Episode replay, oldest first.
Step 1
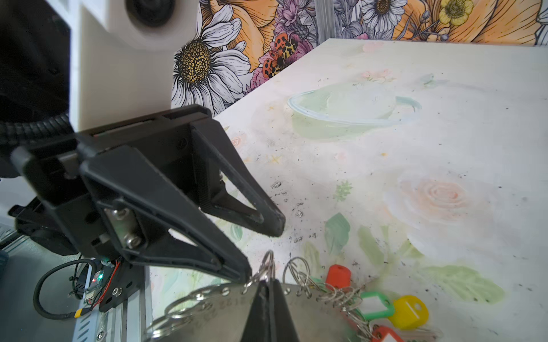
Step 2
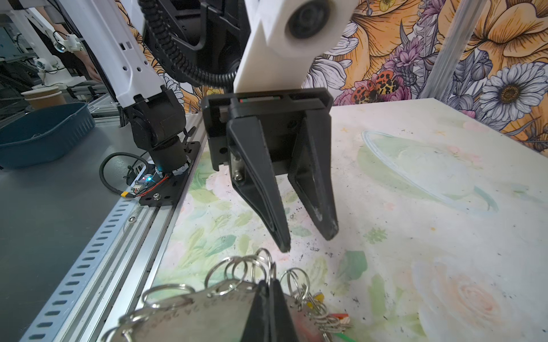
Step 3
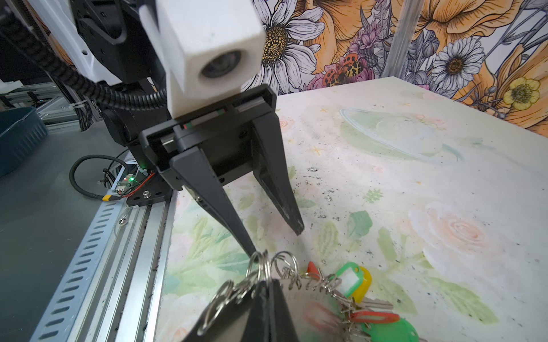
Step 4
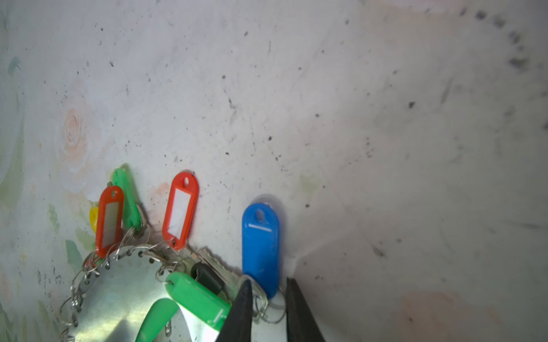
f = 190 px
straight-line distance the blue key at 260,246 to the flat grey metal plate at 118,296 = 11.5 cm
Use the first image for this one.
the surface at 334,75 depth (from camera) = 48.2 cm
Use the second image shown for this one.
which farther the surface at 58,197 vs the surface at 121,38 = the surface at 58,197
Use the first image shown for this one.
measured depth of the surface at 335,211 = 26.0 cm
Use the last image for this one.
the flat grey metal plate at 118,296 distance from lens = 13.3 cm
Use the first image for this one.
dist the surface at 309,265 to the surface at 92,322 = 33.9 cm
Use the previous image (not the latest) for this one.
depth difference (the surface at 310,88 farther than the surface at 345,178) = 36.0 cm
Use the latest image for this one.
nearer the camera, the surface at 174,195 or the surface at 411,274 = the surface at 411,274
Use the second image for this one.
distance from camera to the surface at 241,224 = 30.7 cm
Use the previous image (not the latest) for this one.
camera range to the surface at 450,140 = 39.0 cm
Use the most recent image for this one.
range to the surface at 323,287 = 9.0 cm
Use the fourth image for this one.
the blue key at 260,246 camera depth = 9.7 cm
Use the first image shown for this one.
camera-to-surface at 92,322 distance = 28.9 cm
